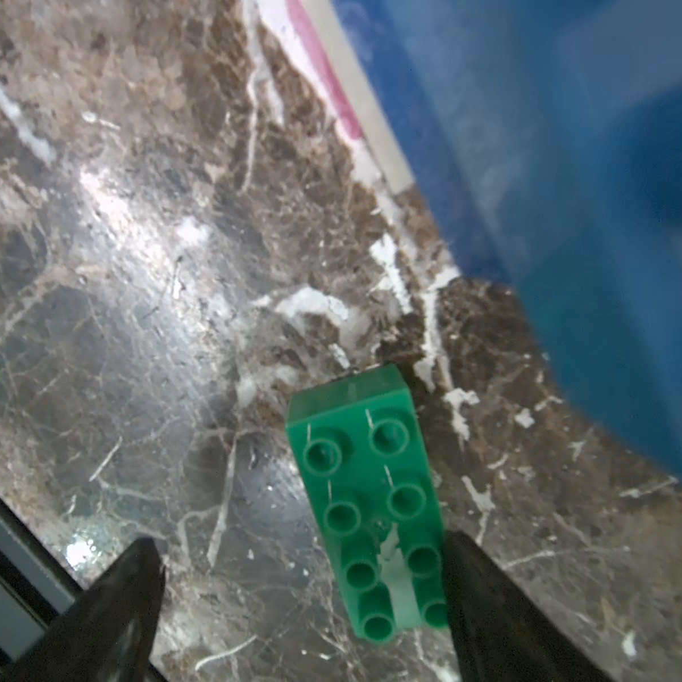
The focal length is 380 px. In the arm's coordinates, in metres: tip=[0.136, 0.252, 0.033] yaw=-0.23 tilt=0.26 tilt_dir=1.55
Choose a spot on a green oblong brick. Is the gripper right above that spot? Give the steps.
Green oblong brick: pixel (370, 513)
Spot straight below the gripper: (307, 497)
Gap right in the image ≈ 0.017 m
Gap up in the image ≈ 0.010 m (measured parallel to the ground, though from here the point appears below the landing spot)
Image right, in the arm's axes = (cos(yaw), sin(yaw)) = (cos(-0.23), sin(-0.23)) = (0.974, -0.228)
Image up, in the arm's axes = (-sin(yaw), cos(yaw)) = (0.228, 0.974)
Move = gap right × image right + gap up × image up = 0.017 × (0.974, -0.228) + 0.010 × (0.228, 0.974) = (0.019, 0.006) m
Target = tip + move = (0.136, 0.252) + (0.019, 0.006) = (0.155, 0.258) m
Distance to move = √(0.019² + 0.006²) = 0.01992 m
Lined up (within 0.02 m)? 0.01992 < 0.02, so yes
